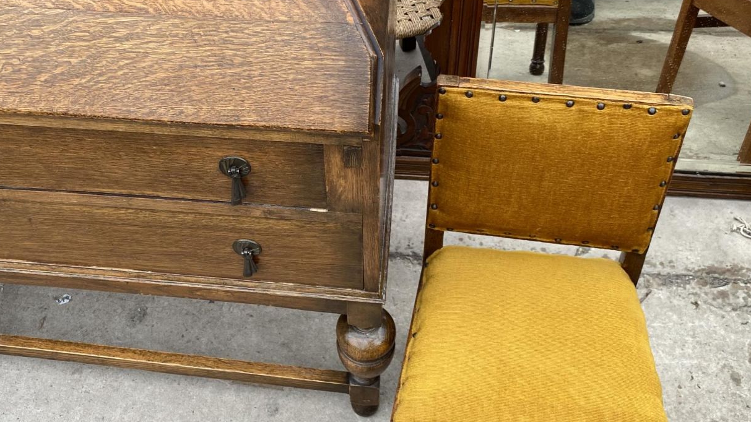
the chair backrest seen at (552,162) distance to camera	1.41m
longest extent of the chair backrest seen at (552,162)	0.31m
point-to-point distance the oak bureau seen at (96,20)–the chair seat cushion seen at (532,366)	0.70m
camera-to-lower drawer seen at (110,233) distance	1.47m
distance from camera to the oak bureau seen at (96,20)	1.24m
